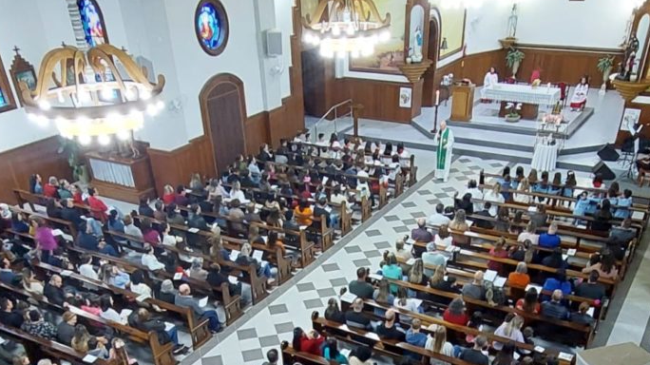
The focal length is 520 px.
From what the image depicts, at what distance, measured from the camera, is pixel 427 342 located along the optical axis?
21.6 ft

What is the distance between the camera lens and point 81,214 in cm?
1000

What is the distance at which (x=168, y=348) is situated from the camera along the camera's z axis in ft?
23.5

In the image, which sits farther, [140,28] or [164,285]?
[140,28]

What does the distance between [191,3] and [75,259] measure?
563cm

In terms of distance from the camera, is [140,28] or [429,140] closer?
[140,28]

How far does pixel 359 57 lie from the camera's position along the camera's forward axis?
1553 cm

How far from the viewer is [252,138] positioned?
527 inches

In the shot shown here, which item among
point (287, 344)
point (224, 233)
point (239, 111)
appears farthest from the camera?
point (239, 111)

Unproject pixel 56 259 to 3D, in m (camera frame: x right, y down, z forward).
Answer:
(-4.41, 1.24, 8.65)

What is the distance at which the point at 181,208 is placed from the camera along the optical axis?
10.0 meters

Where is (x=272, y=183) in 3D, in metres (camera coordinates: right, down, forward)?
(-1.13, 0.01, 11.16)

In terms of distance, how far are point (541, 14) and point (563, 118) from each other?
14.9 feet

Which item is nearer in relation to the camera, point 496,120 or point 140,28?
point 140,28

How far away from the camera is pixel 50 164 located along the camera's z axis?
519 inches

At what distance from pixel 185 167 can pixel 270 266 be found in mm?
4081

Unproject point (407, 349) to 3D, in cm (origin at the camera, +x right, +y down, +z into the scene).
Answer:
(103, 207, 655)

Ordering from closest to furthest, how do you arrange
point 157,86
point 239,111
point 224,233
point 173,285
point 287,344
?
point 157,86
point 287,344
point 173,285
point 224,233
point 239,111

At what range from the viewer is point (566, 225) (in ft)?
30.1

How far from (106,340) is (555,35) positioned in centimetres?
1627

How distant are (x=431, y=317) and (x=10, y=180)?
10.5 m

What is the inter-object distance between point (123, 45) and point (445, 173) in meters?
8.10

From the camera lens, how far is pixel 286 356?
6585mm
